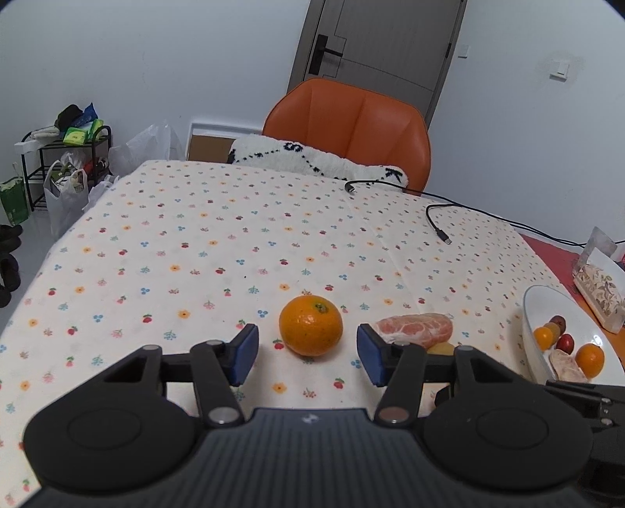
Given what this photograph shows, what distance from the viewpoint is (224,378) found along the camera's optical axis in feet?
0.255

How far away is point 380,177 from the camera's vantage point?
2.329ft

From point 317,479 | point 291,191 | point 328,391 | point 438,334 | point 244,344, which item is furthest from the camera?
point 291,191

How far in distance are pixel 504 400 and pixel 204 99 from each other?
1.666 meters

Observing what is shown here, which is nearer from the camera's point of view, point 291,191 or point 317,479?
point 317,479

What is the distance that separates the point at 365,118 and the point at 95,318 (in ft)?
2.706

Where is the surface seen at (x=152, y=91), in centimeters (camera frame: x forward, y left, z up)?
(120.9, 85.6, 92.3)

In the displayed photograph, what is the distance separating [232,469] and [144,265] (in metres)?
0.202

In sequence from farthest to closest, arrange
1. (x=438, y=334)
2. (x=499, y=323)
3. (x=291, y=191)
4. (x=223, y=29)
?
1. (x=223, y=29)
2. (x=291, y=191)
3. (x=499, y=323)
4. (x=438, y=334)

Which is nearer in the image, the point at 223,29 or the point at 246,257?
the point at 246,257

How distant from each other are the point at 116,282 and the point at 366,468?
20.9 cm

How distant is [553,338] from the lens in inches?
8.18

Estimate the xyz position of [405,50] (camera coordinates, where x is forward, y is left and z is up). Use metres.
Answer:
(1.262, -0.545, 1.193)

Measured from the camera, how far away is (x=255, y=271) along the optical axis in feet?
0.760

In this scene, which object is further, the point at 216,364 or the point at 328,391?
the point at 328,391

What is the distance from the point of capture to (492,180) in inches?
42.75

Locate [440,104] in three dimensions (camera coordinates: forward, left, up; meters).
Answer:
(1.442, -0.791, 0.948)

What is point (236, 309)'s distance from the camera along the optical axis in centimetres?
19.5

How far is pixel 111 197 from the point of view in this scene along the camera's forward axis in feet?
0.875

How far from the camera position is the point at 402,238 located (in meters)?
0.339

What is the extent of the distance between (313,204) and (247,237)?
0.118 m

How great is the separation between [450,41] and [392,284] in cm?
181.6

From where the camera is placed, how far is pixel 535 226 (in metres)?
0.855
